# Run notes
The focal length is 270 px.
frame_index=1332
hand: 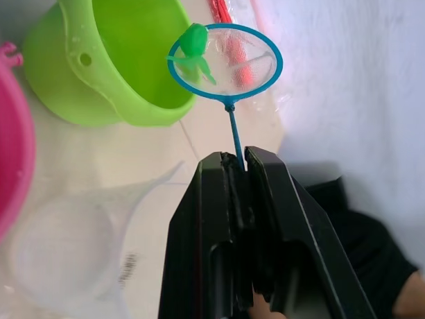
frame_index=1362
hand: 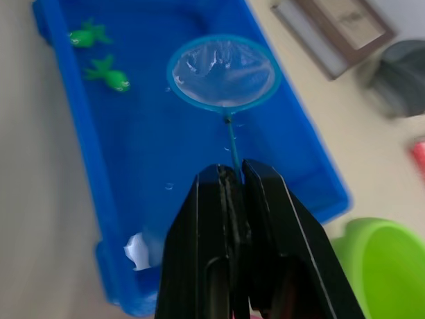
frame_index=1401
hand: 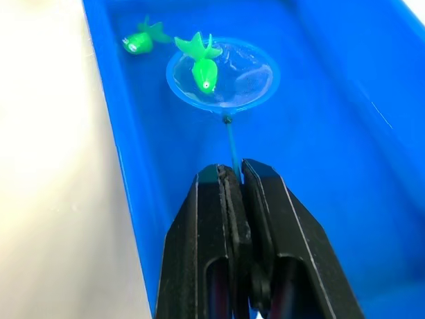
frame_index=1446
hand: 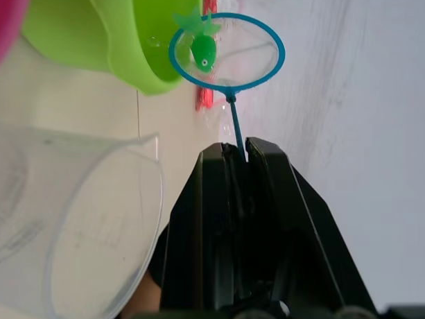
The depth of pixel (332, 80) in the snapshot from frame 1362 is 455 mm.
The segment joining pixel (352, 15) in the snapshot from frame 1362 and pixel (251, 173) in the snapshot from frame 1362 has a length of 555 mm.
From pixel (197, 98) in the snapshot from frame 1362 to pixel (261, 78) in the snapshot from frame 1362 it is 45 mm.
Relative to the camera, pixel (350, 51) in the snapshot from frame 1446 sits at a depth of 636 mm.
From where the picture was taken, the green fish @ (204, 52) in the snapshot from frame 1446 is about 171 mm away.
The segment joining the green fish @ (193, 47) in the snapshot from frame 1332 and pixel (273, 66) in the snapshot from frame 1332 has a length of 52 mm.
